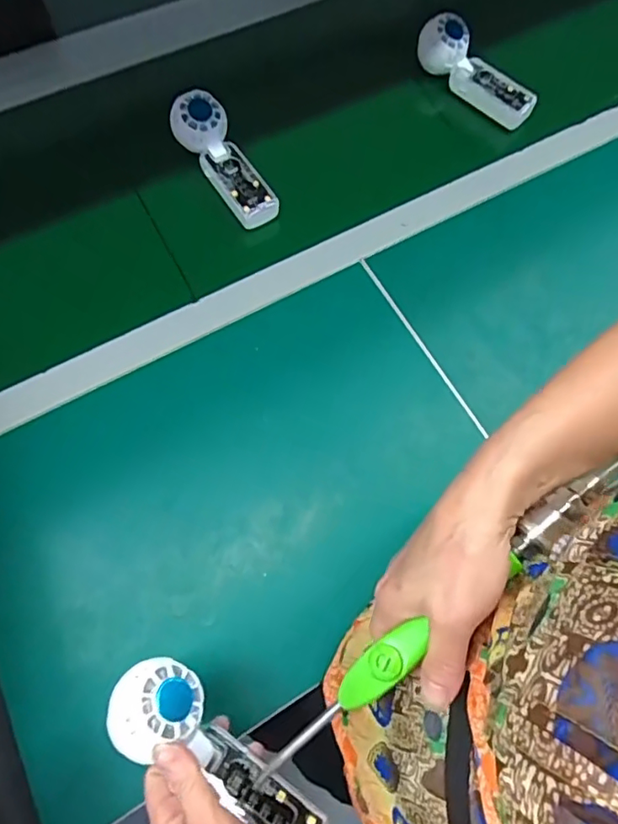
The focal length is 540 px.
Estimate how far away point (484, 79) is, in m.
0.672
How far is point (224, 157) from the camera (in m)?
0.584
